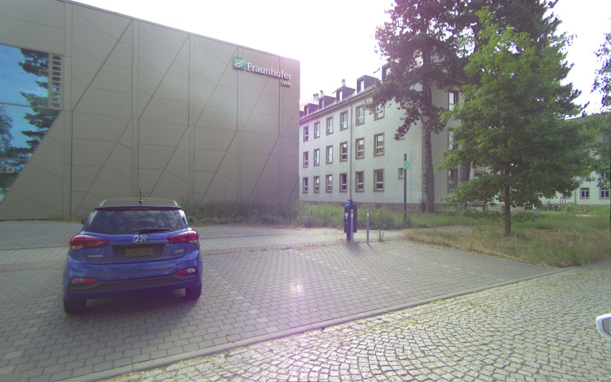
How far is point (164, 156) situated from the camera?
1673 centimetres

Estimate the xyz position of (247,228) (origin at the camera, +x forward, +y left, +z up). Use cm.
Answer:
(1256, 243, -137)

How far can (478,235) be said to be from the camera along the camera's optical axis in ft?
36.9

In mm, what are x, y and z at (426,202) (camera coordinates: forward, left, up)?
(23157, -8743, -673)

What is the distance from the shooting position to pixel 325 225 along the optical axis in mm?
14269

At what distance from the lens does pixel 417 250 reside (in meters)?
9.02

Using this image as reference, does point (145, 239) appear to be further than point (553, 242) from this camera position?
No

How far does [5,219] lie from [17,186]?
143 cm

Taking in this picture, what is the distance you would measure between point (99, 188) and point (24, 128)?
1076 inches

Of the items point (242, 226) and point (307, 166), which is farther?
point (307, 166)

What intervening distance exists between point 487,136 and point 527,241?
3.57 metres

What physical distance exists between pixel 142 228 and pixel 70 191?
1385cm

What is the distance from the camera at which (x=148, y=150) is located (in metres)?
16.4

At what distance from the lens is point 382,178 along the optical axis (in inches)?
1204

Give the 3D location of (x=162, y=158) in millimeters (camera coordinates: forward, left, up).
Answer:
(16680, 7760, 1791)

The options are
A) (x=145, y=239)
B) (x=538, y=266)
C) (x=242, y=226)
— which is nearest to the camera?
(x=145, y=239)

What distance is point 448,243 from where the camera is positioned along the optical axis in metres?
10.2

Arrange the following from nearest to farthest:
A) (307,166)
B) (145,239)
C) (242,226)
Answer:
(145,239)
(242,226)
(307,166)

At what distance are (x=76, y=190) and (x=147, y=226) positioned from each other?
13742mm

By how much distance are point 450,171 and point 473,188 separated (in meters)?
20.0

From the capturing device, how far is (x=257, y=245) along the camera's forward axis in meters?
9.10

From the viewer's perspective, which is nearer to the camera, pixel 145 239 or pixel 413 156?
pixel 145 239

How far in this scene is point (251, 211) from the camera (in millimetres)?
15582
